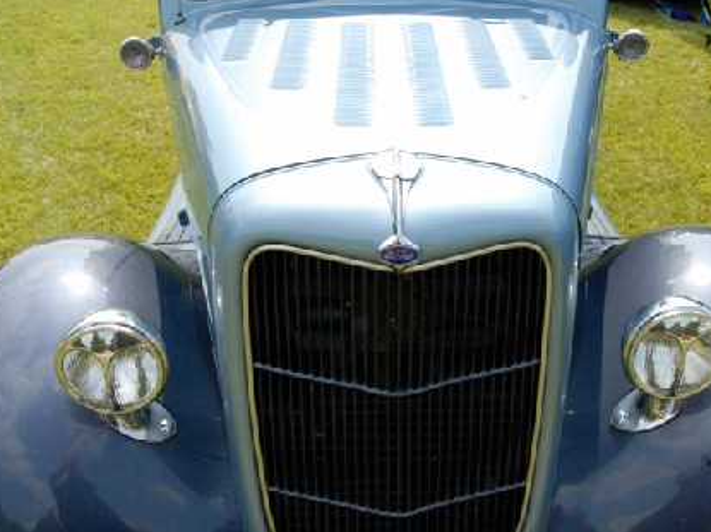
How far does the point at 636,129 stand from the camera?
703 cm

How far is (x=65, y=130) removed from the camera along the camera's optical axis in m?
7.18

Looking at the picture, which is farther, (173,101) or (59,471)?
(173,101)

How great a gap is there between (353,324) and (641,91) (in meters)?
6.51

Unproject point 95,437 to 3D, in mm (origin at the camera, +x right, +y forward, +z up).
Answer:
(-651, 2379, -428)

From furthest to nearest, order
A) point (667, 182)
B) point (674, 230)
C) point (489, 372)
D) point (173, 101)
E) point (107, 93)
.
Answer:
1. point (107, 93)
2. point (667, 182)
3. point (173, 101)
4. point (674, 230)
5. point (489, 372)

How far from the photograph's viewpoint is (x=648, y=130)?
7.00 m

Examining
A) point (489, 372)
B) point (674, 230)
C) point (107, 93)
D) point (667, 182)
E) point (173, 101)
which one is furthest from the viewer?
point (107, 93)

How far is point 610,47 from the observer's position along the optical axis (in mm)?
3319

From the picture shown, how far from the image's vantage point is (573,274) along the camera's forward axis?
2.16m

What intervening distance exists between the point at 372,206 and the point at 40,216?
4176 mm

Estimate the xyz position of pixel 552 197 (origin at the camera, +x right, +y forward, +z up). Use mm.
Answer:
(446, 2096, 155)

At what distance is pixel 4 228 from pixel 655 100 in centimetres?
518

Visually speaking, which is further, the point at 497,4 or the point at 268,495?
the point at 497,4

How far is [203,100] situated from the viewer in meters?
2.72

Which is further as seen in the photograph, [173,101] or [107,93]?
[107,93]

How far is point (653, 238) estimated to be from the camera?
275 cm

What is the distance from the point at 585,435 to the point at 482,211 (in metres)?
0.76

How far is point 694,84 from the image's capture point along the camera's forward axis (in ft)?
26.6

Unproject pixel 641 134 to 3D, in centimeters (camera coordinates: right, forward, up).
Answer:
(215, 693, 99)

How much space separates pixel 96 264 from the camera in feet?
8.71

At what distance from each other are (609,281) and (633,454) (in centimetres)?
55

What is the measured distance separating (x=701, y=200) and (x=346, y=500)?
166 inches
